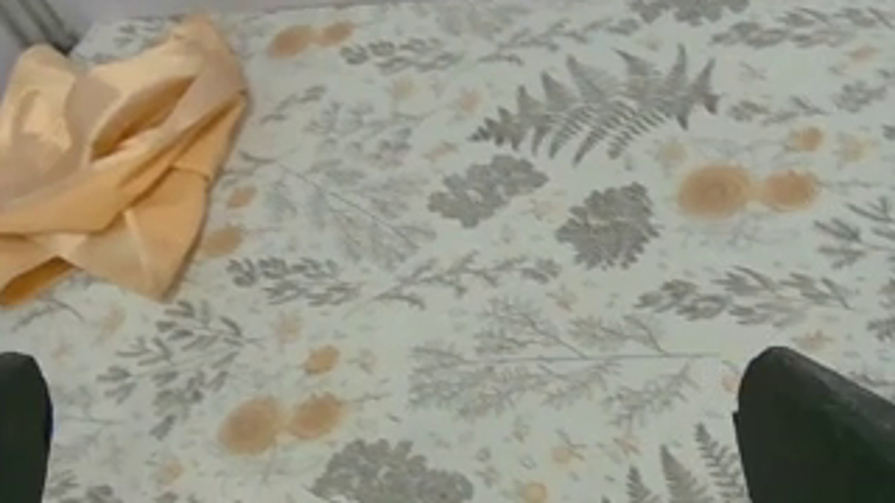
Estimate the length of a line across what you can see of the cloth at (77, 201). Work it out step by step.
Actual size ~ 25.1 cm
Edge pixels: (10, 302), (199, 18)
Size in the image = sqrt((199 - 10)**2 + (302 - 18)**2) = 341 px
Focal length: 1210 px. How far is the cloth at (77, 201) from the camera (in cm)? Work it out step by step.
Distance = focal length * actual size / size in the image = 1210 * 25.1 / 341 = 89.1 cm
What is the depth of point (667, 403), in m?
0.586
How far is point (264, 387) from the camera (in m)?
0.697
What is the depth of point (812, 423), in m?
0.123
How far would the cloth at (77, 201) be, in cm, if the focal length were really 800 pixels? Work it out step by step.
Distance = focal length * actual size / size in the image = 800 * 25.1 / 341 = 58.9 cm
